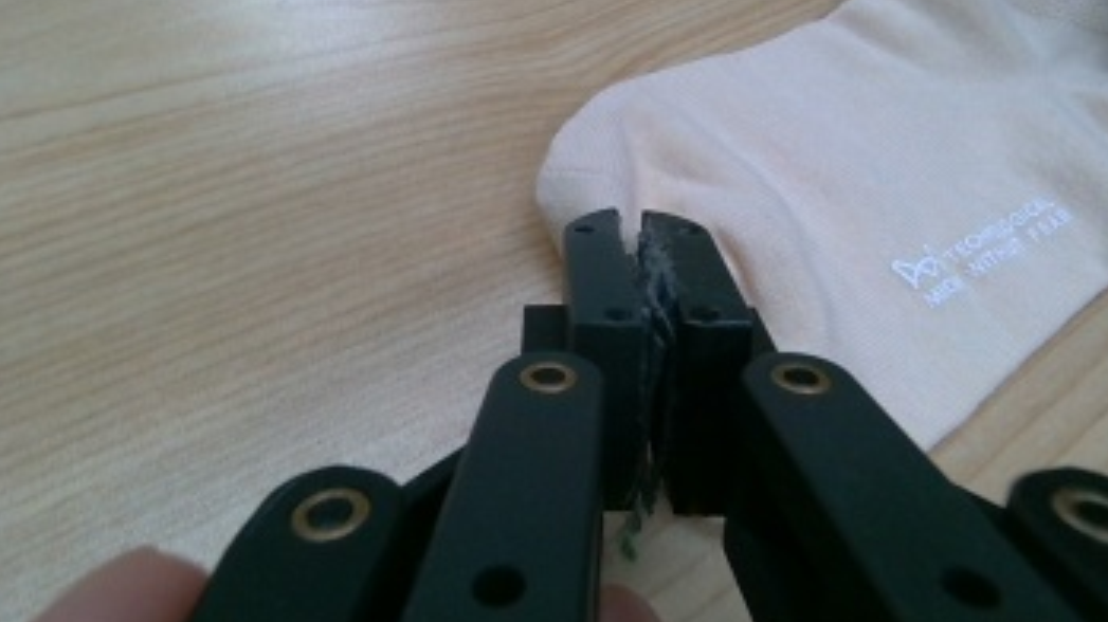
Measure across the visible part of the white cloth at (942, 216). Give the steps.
True size ≈ 8.3 cm
Endpoints: (802, 30), (1038, 344)
Apparent size = √((1038 − 802)² + (344 − 30)²) = 393 px
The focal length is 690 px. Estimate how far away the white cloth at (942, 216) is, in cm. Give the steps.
Distance = focal length × true size / apparent size = 690 × 8.3 / 393 = 14.6 cm
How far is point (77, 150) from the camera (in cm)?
11.8
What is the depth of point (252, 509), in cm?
9.3
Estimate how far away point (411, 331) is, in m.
0.110
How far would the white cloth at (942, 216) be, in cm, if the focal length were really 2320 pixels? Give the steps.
Distance = focal length × true size / apparent size = 2320 × 8.3 / 393 = 49.0 cm
